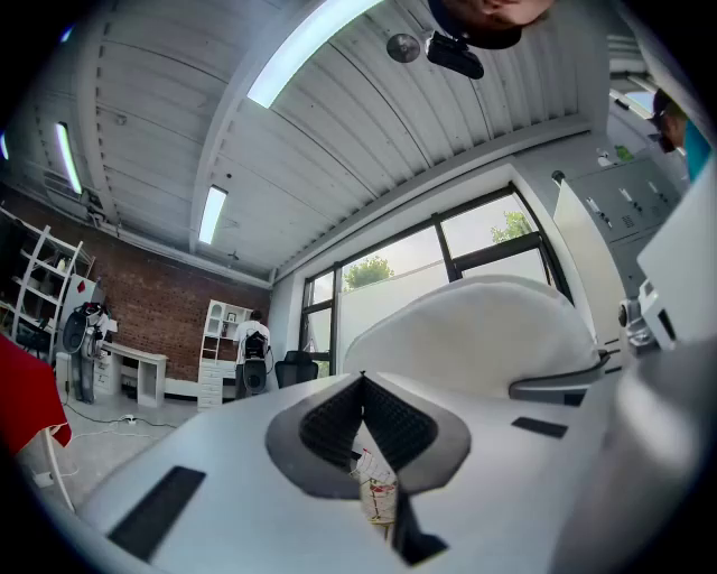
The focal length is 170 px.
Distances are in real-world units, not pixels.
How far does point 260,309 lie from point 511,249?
13.897 feet

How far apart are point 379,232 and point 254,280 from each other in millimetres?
2721

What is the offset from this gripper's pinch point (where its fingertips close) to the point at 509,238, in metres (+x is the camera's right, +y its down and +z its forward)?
(1.409, -0.529, 1.152)

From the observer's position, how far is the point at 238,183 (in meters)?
1.539

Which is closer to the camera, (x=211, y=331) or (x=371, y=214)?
(x=371, y=214)

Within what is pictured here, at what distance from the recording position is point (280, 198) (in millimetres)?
1851

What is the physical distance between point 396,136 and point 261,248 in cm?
273.1

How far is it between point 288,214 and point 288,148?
944 millimetres

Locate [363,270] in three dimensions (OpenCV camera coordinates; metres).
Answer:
(0.047, -0.253, 2.446)

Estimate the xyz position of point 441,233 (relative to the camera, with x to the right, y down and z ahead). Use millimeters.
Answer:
(862, -574, 1633)

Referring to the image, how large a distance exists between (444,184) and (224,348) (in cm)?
418.0

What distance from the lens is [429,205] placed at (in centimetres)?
166.3

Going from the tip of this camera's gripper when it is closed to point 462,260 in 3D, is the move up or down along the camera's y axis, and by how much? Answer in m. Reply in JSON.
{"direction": "up", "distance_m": 0.316}

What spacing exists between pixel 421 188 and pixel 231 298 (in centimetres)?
375.9

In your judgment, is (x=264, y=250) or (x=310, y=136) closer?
(x=310, y=136)

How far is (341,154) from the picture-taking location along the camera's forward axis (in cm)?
139.5

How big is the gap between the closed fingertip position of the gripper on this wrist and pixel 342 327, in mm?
2378

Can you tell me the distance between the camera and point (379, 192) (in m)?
1.848

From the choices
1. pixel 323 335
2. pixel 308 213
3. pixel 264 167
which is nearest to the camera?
pixel 264 167

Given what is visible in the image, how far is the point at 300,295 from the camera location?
124.98 inches

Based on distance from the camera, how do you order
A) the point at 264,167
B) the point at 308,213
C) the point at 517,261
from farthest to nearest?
the point at 308,213 → the point at 264,167 → the point at 517,261

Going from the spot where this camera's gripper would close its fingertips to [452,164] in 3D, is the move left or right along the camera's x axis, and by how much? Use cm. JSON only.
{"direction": "right", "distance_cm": 90.7}

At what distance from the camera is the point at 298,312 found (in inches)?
119.76

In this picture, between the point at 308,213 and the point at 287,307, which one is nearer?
the point at 308,213

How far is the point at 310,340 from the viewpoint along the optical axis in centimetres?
291.4

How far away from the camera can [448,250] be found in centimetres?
154.4

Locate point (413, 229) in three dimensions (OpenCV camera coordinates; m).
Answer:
(0.665, -0.730, 1.974)
